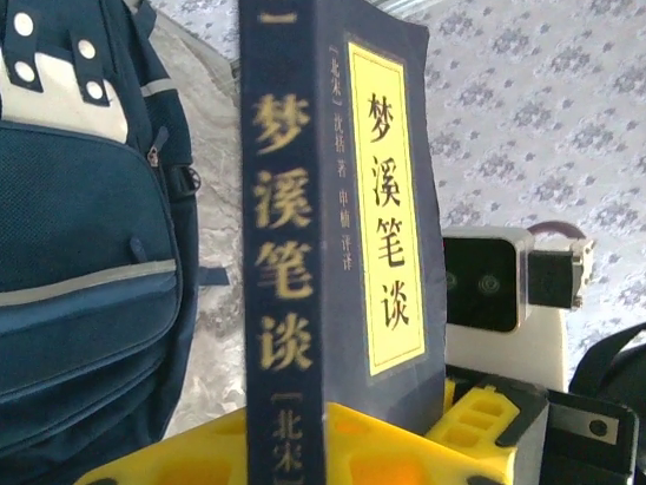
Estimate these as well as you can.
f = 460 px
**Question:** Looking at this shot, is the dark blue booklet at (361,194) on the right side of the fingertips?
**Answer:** Yes

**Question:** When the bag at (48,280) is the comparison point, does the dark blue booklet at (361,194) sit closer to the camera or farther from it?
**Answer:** closer

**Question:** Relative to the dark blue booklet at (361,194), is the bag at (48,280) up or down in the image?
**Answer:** down

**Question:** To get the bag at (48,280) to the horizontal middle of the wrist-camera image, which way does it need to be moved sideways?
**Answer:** right

